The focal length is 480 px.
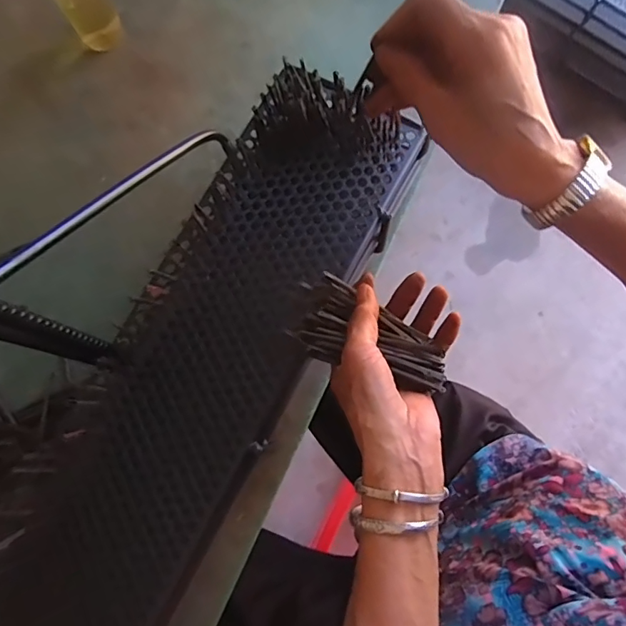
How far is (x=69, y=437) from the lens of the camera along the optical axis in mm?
348

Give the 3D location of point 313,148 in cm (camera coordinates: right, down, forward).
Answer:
(0.1, -14.2, 42.2)

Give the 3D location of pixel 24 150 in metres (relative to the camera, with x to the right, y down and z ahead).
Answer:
(-0.308, -0.173, 0.532)

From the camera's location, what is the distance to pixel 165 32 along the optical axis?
0.555m

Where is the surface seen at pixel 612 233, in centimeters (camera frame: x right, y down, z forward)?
(18.8, -4.9, 29.5)

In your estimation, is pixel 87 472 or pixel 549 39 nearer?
pixel 87 472

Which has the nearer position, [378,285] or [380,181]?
[380,181]

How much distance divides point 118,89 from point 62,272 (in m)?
0.217

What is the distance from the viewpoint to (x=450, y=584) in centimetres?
38.3

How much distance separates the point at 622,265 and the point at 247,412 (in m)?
0.282

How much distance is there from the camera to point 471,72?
0.266m

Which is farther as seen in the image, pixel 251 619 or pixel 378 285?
pixel 378 285

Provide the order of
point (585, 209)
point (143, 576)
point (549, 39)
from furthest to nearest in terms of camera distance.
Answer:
point (549, 39) → point (143, 576) → point (585, 209)

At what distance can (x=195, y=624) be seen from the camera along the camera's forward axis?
402mm

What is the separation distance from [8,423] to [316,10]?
546 millimetres

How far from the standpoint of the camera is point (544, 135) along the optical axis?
273mm

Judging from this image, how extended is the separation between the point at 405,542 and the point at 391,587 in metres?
0.026

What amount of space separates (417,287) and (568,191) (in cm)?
12.5

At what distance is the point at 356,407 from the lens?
0.306 meters

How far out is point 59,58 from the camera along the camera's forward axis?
55.1 cm

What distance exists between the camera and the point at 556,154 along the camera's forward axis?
0.279 metres

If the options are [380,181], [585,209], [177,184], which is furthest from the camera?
[177,184]

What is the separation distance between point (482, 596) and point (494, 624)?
22 mm
